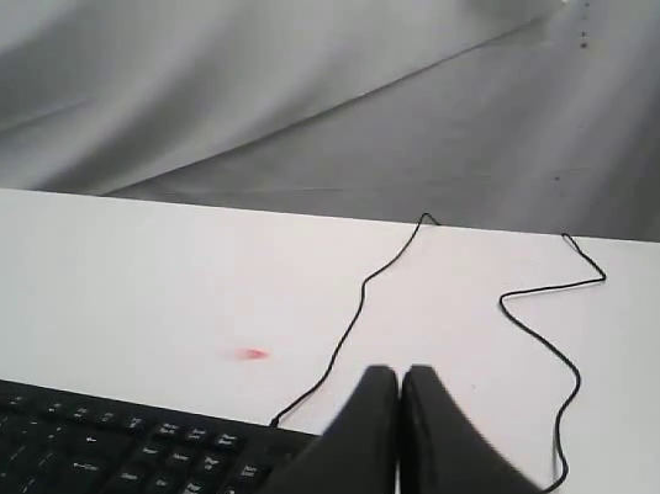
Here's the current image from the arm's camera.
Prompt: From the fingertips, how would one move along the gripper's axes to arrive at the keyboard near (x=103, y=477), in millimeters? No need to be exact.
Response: Left by 158 millimetres; down by 150 millimetres; forward by 177 millimetres

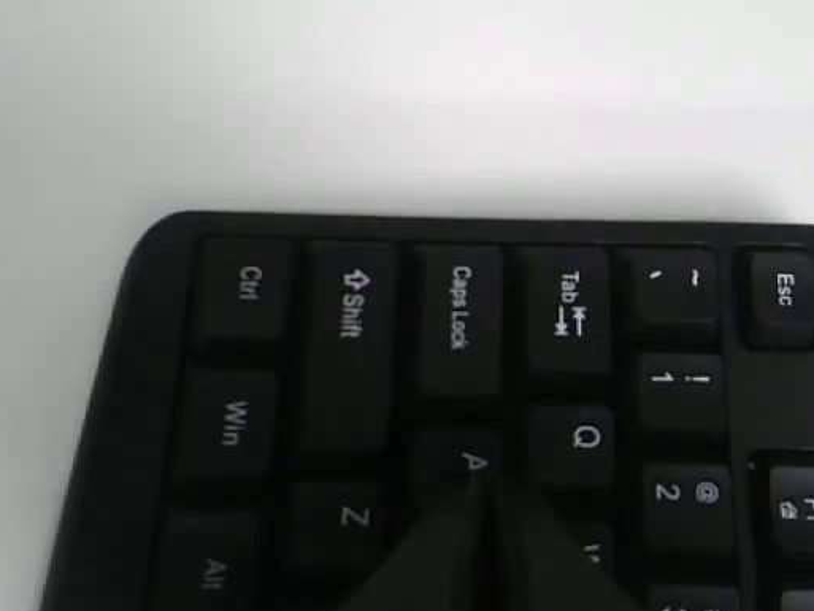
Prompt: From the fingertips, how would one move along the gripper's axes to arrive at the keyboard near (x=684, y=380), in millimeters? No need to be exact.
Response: Right by 34 millimetres; up by 21 millimetres; forward by 23 millimetres

